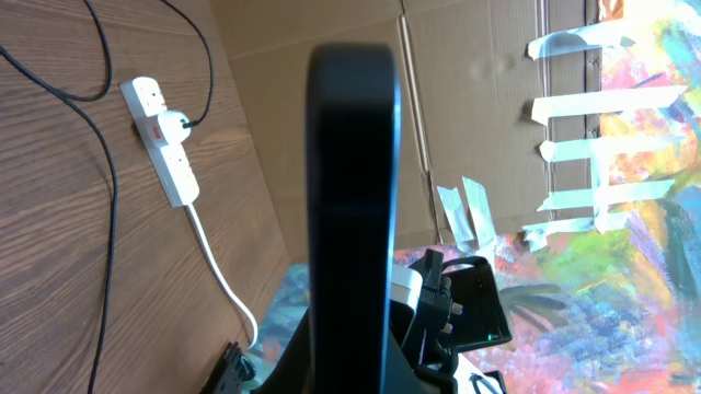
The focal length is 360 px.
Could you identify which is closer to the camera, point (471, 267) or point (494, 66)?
point (471, 267)

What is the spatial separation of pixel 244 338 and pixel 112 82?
53.0 centimetres

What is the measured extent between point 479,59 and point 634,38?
346 mm

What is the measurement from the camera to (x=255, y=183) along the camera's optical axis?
931 millimetres

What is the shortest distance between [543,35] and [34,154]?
3.145 feet

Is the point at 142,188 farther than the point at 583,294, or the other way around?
the point at 583,294

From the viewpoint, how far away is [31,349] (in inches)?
13.72

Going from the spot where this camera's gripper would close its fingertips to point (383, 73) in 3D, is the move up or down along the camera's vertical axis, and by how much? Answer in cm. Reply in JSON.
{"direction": "up", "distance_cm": 5.1}

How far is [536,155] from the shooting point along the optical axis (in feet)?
2.982

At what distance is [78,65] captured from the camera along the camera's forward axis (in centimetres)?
45.7

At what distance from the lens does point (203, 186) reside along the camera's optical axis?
689 mm

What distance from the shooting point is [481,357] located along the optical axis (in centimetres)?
115.6

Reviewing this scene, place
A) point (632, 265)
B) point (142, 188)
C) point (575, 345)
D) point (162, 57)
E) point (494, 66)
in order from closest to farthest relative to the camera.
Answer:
point (142, 188) < point (162, 57) < point (494, 66) < point (632, 265) < point (575, 345)

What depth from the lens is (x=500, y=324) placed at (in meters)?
0.258

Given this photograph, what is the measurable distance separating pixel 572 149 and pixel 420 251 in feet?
1.563

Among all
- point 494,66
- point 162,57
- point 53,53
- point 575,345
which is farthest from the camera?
point 575,345

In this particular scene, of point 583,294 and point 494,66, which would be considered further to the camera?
point 583,294

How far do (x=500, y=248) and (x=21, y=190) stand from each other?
1014 millimetres

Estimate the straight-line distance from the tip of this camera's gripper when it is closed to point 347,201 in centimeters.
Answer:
5.4

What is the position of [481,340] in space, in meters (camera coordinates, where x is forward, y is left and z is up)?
(0.263, -0.096, -0.106)

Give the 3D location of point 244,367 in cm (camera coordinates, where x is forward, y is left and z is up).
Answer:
(66.8, 20.2, -32.0)

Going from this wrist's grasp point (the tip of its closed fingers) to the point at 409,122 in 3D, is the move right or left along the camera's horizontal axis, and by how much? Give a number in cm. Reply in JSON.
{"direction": "right", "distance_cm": 14.7}

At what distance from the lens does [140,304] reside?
489 millimetres

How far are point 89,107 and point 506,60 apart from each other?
2.733 ft

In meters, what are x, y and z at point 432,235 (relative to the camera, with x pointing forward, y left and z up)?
(1.012, -0.229, -0.108)

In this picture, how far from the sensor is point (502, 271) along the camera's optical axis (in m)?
1.039

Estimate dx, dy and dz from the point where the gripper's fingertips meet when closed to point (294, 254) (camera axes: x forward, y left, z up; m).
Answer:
(0.981, 0.173, -0.137)
